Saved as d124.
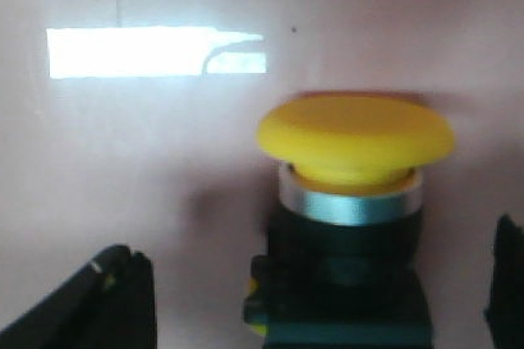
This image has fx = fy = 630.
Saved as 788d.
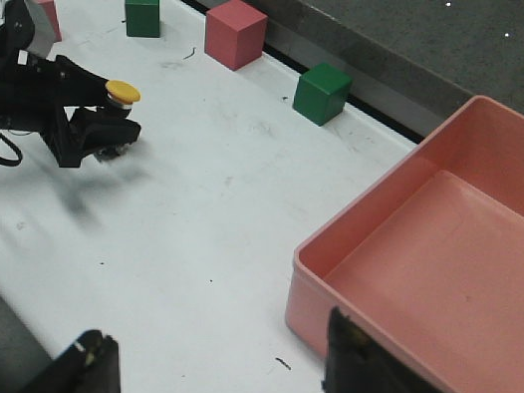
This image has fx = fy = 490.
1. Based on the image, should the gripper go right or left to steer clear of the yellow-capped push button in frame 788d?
right
